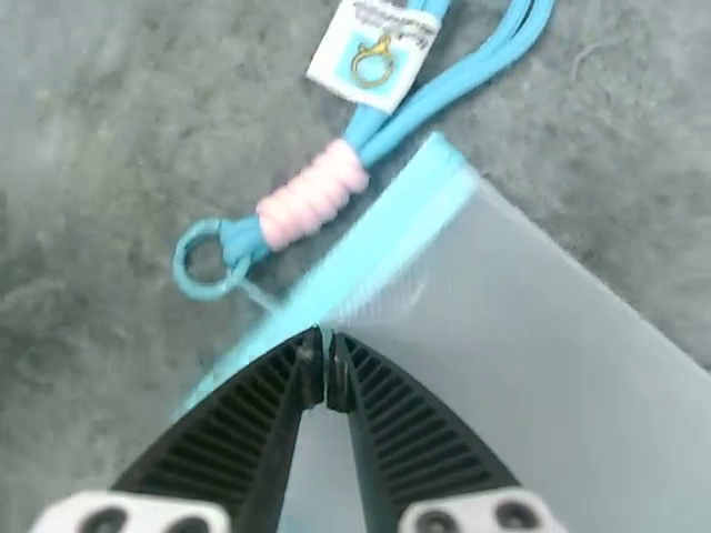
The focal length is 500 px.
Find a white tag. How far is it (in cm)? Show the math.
Pixel: (369, 58)
Edges: (328, 26), (418, 71)
Span in the image = sqrt((418 - 328)^2 + (71 - 26)^2) = 101 px
Physical span ≈ 2.8 cm
Depth = focal length * physical span / span in the image = 500 * 2.8 / 101 = 13.9 cm
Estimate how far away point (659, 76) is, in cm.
16.4
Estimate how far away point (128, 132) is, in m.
0.140
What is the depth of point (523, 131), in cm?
15.7
